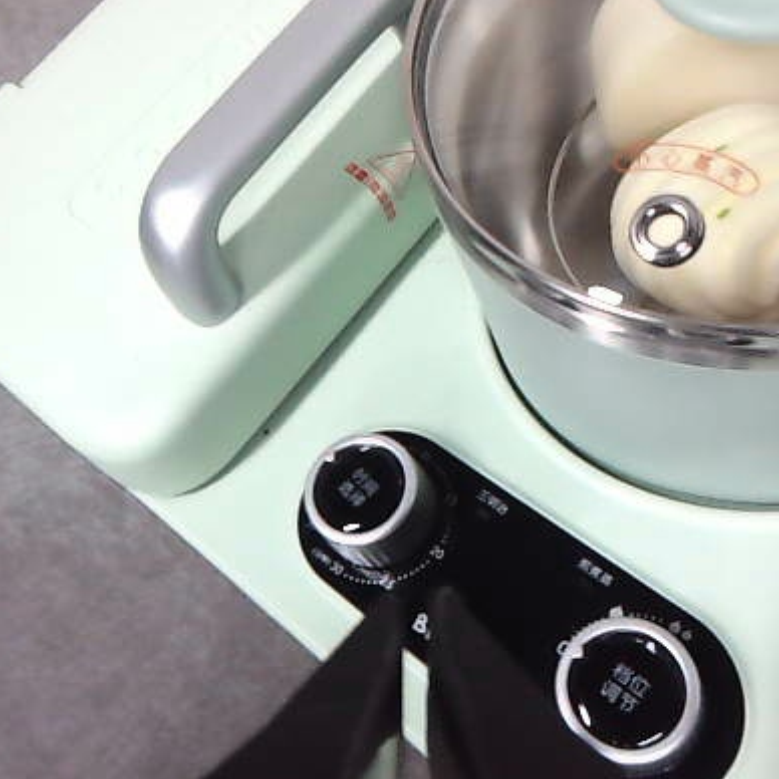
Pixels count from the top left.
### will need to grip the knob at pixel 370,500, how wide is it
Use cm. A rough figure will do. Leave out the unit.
4

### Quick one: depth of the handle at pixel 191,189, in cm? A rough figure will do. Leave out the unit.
24

